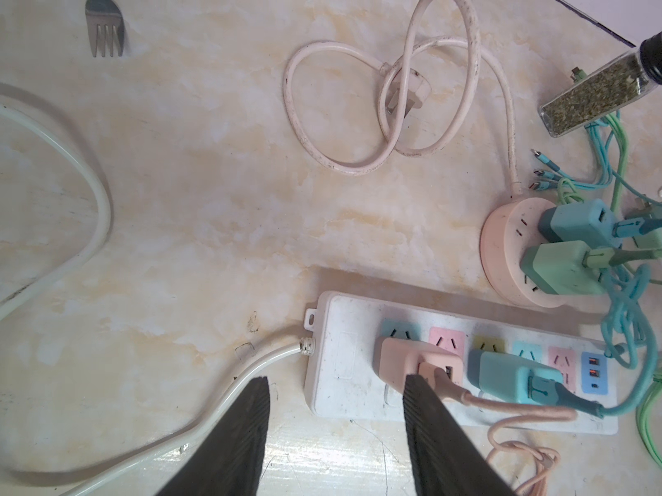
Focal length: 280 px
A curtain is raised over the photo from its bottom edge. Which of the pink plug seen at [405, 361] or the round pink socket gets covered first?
the pink plug
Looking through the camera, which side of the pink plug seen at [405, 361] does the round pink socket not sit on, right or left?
left
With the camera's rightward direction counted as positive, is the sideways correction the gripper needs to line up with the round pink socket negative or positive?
positive
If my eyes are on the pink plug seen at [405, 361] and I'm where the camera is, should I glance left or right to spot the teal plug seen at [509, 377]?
right
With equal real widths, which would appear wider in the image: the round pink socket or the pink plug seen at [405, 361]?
the pink plug
